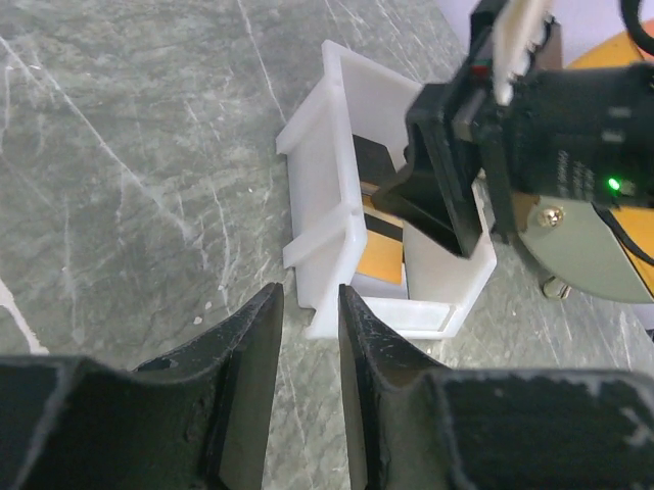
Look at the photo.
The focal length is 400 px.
Input: The spot at (238, 94) is less than 50 cm from camera, true?
Output: Yes
Input: What is the depth value of the spot at (286, 469), in centimeters?
Output: 21.9 cm
Input: Using depth, how far is the spot at (355, 82) from the spot at (263, 408), in centimeters?
Output: 24.3 cm
